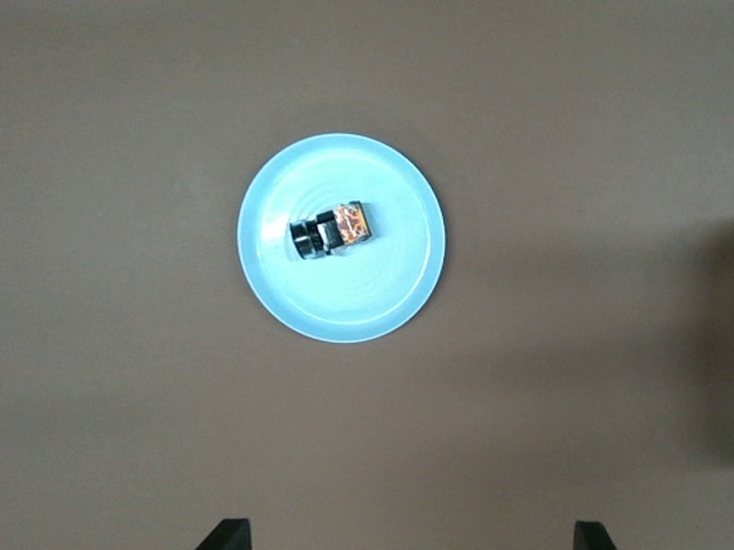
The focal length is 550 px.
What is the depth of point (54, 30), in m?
0.46
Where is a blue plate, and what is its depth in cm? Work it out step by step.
Pixel: (353, 295)
Opposite edges: (340, 134), (340, 341)
Size in pixels = 341 - 134 = 207 px
Physical size ≈ 18.5 cm
Depth = focal length × physical size / size in pixels = 550 × 18.5 / 207 = 49.2 cm
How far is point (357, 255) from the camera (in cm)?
50.4
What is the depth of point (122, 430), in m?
0.53
